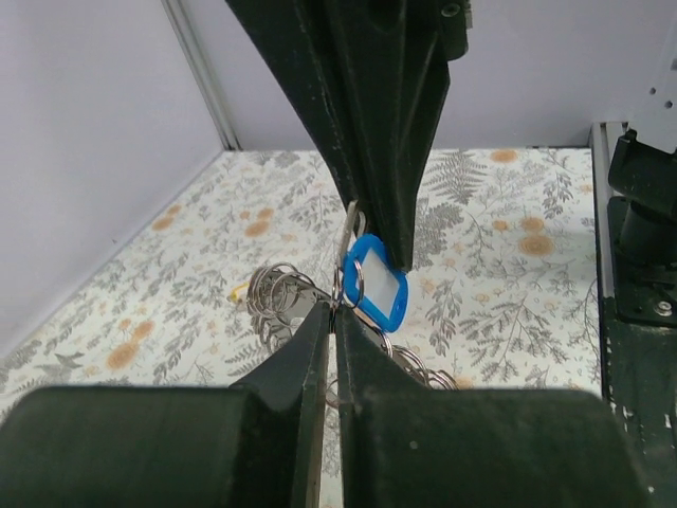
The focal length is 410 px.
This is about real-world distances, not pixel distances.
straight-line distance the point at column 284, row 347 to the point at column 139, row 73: 81.2 cm
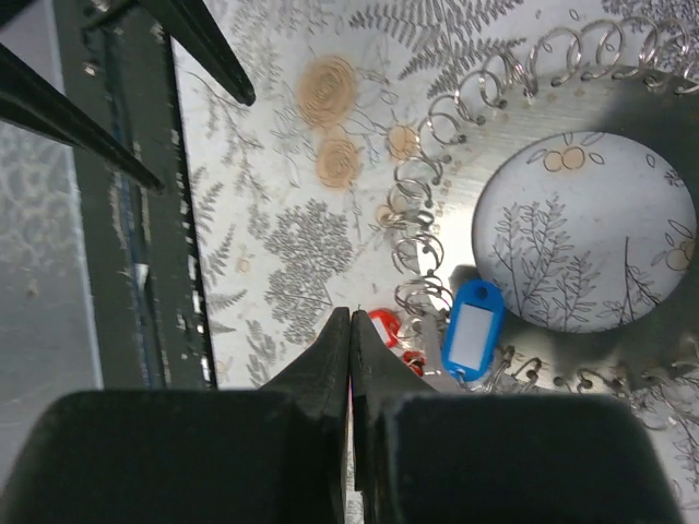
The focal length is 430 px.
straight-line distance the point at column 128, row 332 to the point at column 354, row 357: 28.6 cm
